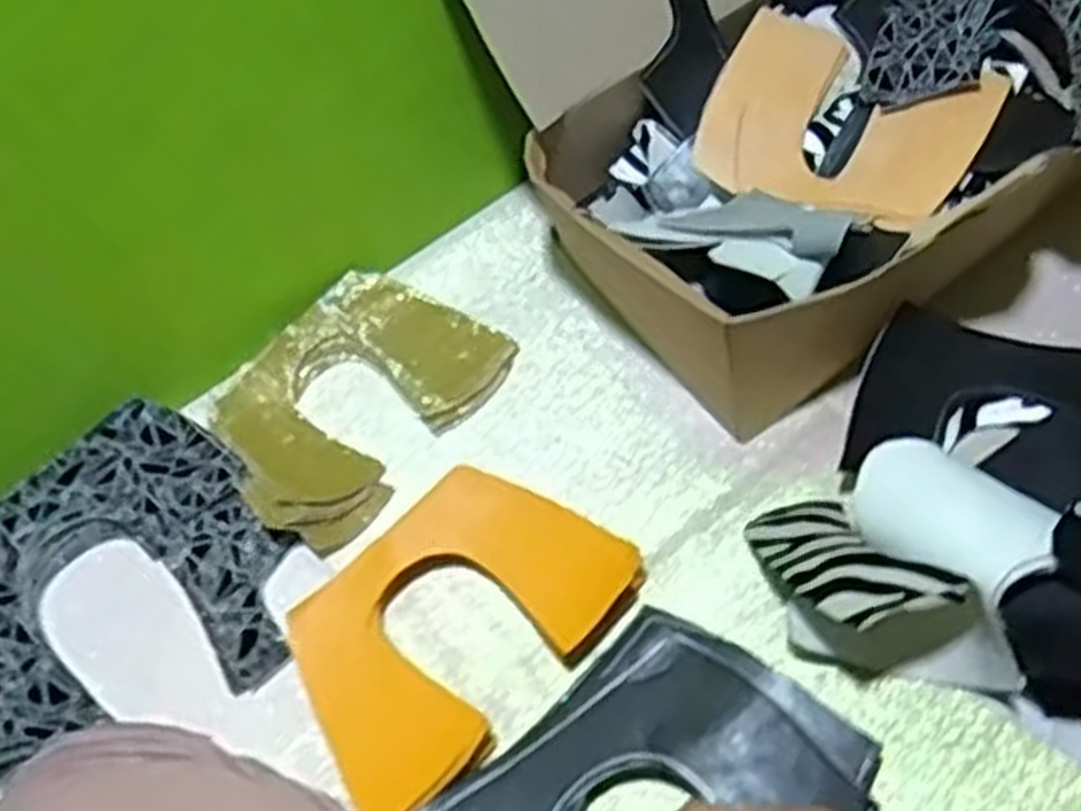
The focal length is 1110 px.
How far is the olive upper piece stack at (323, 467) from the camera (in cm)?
66.5
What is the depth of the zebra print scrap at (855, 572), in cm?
53.2
